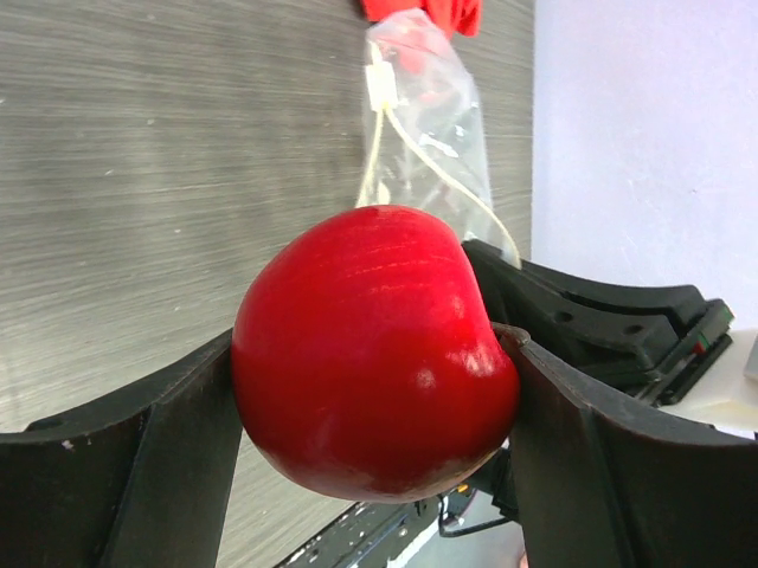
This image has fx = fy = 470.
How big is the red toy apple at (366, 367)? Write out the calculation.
Physical size ≈ 6.8 cm
Edges: (308, 231), (422, 497)
Apparent size = √((422 - 308)² + (497 - 231)²) = 289 px
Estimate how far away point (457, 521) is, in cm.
65.7
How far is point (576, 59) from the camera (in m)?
0.71
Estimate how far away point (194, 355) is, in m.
0.12
